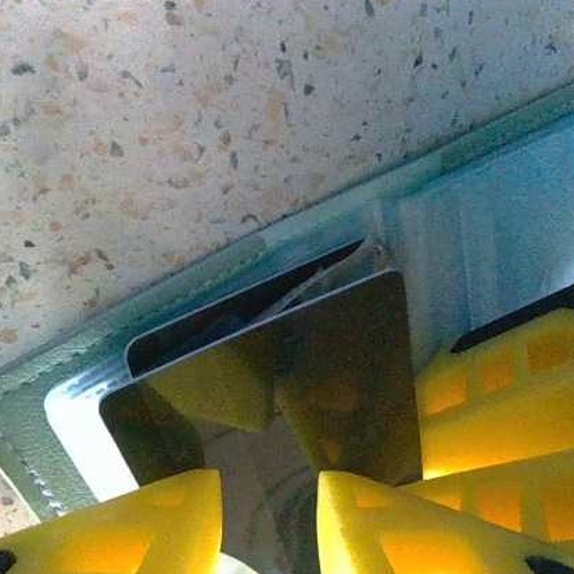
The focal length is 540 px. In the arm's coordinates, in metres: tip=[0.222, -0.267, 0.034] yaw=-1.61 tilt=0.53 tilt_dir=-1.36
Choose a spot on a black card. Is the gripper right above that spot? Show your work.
Black card: at (304, 369)
Spot straight below the gripper: (261, 487)
Gap right in the image ≈ 0.008 m
Gap up in the image ≈ 0.022 m
Image right, in the arm's axes = (cos(yaw), sin(yaw)) = (cos(-1.61), sin(-1.61)) = (-0.039, -0.999)
Image up, in the arm's axes = (-sin(yaw), cos(yaw)) = (0.999, -0.039)
Move = gap right * image right + gap up * image up = 0.008 * (-0.039, -0.999) + 0.022 * (0.999, -0.039) = (0.022, -0.009) m
Goal = tip + move = (0.222, -0.267) + (0.022, -0.009) = (0.244, -0.276) m
Length of the move = sqrt(0.022^2 + (-0.009)^2) = 0.024 m
Lined up (within 0.02 m)? 0.024 >= 0.02, so no
